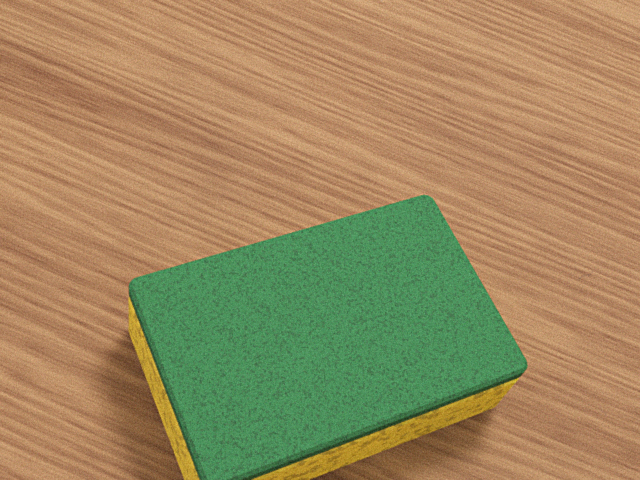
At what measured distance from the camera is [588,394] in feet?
1.02

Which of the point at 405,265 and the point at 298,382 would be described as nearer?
the point at 298,382

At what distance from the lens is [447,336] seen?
280 millimetres

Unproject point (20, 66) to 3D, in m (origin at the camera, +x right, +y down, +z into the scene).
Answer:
(-0.106, -0.061, 0.343)

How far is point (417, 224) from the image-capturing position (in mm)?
299

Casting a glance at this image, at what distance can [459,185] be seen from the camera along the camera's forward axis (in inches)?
13.69

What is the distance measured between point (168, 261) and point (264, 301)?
5.0 cm

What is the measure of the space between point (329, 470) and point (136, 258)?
9.2 cm

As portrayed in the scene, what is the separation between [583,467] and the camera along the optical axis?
29.8 centimetres

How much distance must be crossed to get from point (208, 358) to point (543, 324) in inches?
4.75

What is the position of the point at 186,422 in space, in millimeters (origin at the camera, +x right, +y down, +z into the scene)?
(-35, 48, 253)

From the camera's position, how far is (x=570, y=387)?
31.2 cm

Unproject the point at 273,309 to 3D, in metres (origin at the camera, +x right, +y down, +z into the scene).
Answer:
(-0.013, 0.020, 0.275)

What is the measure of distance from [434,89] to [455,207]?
5.4 centimetres

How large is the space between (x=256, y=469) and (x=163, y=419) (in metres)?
0.04

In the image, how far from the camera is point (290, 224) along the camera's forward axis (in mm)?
327

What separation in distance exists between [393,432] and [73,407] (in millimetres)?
93

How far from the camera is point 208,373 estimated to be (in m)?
0.26

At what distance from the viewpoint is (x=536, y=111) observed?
37.4 centimetres
